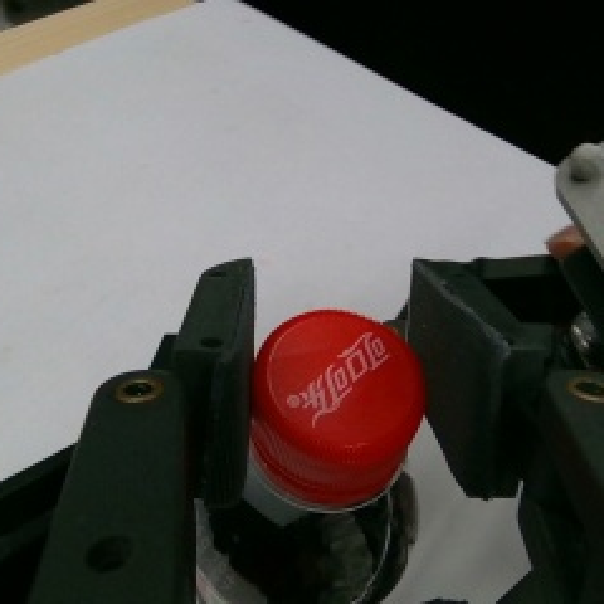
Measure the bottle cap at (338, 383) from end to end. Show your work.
Real size ≈ 3.6 cm
Edge pixels: (333, 512), (342, 311)
Apparent size = √((342 − 333)² + (512 − 311)²) = 201 px
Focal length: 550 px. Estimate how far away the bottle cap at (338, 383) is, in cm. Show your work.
Depth = focal length × real size / apparent size = 550 × 3.6 / 201 = 9.9 cm
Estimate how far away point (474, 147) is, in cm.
44.9
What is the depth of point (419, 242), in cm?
37.3
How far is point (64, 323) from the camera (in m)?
0.298
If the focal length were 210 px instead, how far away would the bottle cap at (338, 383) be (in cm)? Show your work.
Depth = focal length × real size / apparent size = 210 × 3.6 / 201 = 3.8 cm
